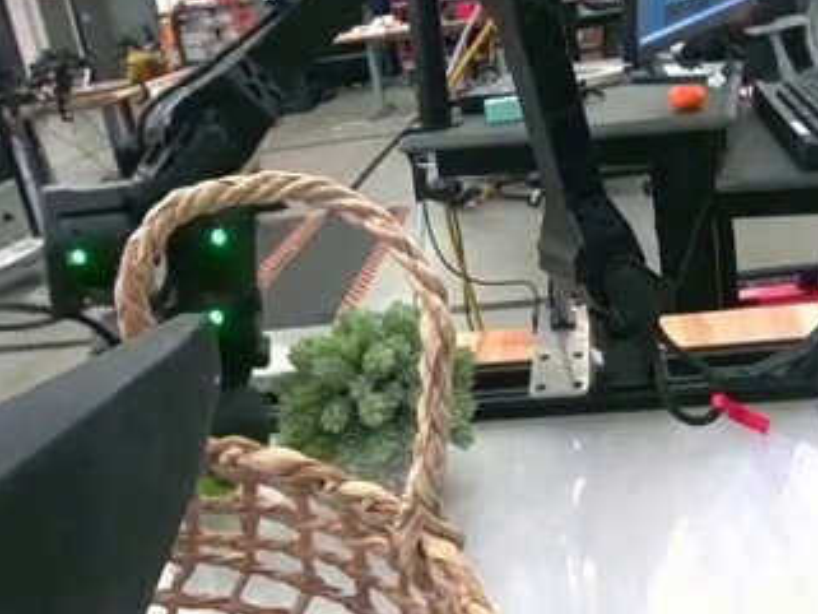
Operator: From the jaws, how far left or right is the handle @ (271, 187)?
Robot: 7.4 centimeters to the left.
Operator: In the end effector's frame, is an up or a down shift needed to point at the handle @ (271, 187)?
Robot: Down.
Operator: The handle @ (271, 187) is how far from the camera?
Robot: 29.0 centimeters.
